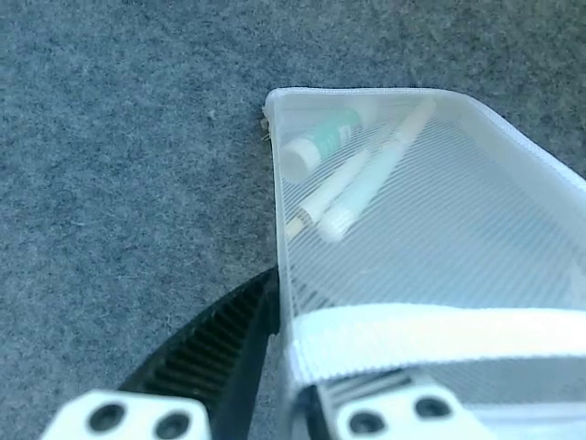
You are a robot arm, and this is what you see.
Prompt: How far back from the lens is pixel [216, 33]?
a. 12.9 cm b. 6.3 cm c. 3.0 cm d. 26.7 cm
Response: d. 26.7 cm

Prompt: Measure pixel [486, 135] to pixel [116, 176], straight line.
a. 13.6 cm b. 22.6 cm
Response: b. 22.6 cm

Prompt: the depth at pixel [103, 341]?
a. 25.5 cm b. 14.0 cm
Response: a. 25.5 cm

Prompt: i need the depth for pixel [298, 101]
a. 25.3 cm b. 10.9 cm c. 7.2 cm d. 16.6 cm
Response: a. 25.3 cm

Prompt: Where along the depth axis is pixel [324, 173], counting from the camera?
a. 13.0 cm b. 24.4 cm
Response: b. 24.4 cm

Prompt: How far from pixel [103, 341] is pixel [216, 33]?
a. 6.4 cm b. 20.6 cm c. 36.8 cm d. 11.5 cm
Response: b. 20.6 cm

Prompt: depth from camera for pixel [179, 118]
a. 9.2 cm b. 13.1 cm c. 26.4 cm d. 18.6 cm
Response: c. 26.4 cm

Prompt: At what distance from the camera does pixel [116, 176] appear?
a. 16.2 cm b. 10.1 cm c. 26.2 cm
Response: c. 26.2 cm

